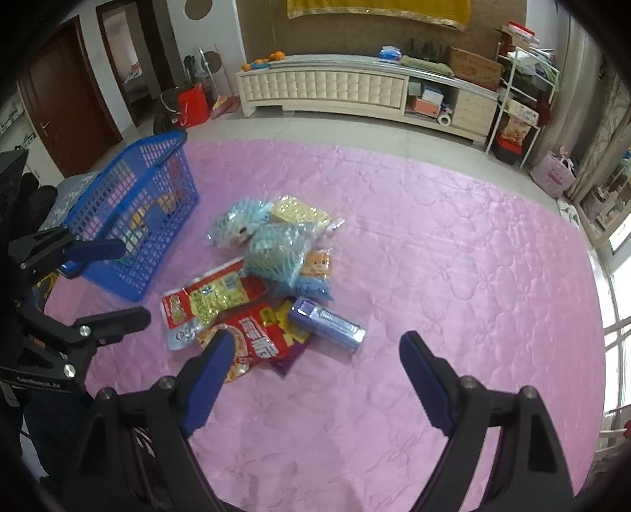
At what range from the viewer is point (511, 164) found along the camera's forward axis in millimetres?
1051

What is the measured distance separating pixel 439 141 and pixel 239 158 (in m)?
1.249

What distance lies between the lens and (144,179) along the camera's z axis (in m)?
0.217

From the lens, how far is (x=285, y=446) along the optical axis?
17.4 centimetres

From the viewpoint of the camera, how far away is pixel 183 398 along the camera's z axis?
0.060m

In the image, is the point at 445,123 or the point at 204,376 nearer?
the point at 204,376

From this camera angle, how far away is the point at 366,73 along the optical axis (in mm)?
1010

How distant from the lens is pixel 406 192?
0.337 metres

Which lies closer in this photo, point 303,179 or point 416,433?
point 416,433

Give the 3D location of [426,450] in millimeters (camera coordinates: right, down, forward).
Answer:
(103, 174, 161)

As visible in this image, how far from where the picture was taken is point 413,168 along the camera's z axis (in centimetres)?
37.0

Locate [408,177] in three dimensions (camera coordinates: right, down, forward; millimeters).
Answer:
(147, -146, 355)

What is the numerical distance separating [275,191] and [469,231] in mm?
294

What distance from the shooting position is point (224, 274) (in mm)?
271

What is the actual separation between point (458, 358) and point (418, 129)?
1461 mm

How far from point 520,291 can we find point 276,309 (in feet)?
1.026

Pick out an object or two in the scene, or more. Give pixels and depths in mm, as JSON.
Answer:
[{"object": "cream cabinet", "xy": [355, 87], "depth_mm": 1112}, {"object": "red bag", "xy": [193, 104], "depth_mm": 1347}, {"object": "blue basket", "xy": [134, 221], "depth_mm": 227}, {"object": "purple tube pack", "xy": [327, 323], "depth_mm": 215}, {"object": "chip bag", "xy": [256, 343], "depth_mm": 218}]
